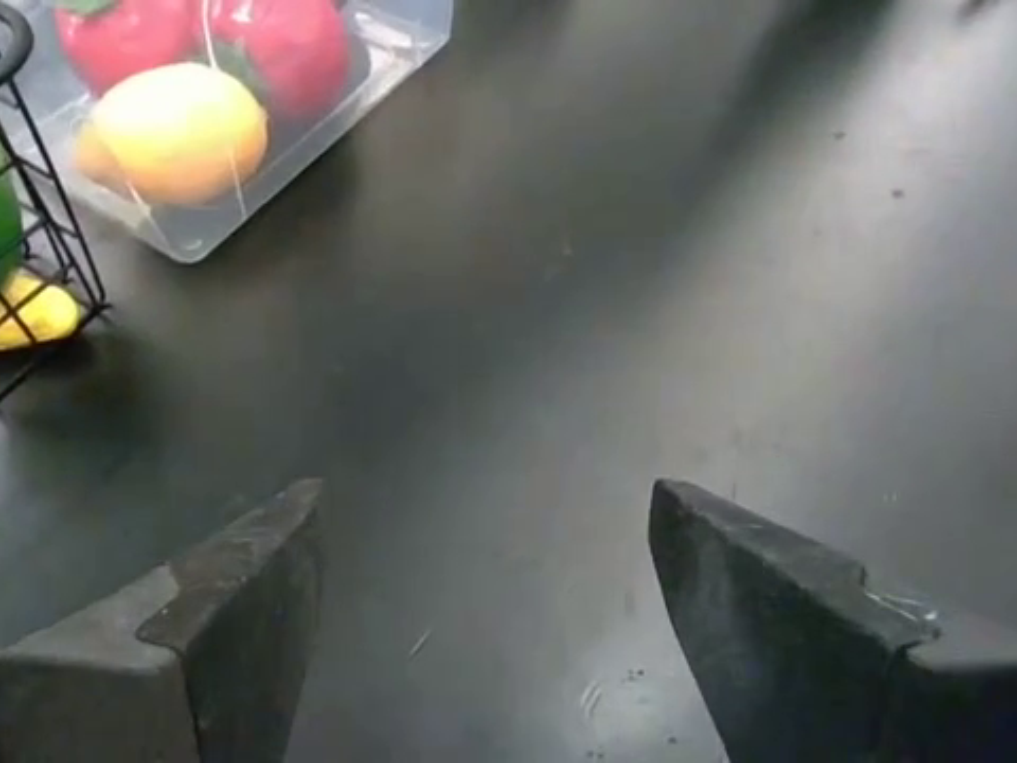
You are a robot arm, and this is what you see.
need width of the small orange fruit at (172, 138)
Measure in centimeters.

7.3 centimeters

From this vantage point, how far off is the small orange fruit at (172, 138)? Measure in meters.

I'd estimate 0.254 meters.

